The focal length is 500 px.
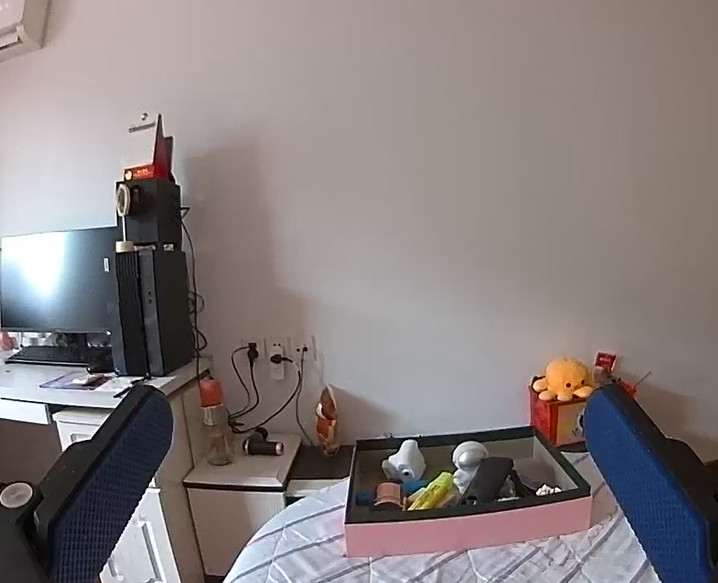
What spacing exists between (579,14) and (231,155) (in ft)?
4.667

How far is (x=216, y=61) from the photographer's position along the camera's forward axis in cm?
161.2

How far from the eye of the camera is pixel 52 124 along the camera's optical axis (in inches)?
64.36

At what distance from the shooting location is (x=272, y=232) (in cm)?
162.3

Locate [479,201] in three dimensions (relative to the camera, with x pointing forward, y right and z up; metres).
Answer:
(1.606, 0.399, 0.295)

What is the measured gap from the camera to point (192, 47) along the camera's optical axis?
5.291 feet

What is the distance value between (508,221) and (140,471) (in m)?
1.630

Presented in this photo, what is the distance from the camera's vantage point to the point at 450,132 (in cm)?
160.2

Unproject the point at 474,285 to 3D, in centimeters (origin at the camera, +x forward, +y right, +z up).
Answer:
(161.4, 37.8, 1.8)

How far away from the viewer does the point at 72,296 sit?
1.489 meters

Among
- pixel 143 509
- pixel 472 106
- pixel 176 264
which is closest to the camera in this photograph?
pixel 143 509

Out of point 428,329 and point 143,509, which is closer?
point 143,509

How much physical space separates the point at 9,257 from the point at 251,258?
3.055 ft

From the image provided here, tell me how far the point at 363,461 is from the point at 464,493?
182mm

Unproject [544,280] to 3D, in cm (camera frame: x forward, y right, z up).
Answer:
(160.9, 62.7, 2.8)

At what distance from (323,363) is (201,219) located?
2.082ft

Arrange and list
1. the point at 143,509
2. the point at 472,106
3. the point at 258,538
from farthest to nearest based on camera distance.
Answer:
1. the point at 472,106
2. the point at 143,509
3. the point at 258,538

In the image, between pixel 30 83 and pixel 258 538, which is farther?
pixel 30 83

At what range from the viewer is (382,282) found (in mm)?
1621

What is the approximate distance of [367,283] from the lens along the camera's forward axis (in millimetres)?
1621

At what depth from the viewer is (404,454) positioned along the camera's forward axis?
2.200 ft

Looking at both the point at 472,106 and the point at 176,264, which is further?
the point at 472,106

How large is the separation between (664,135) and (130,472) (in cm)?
202.1
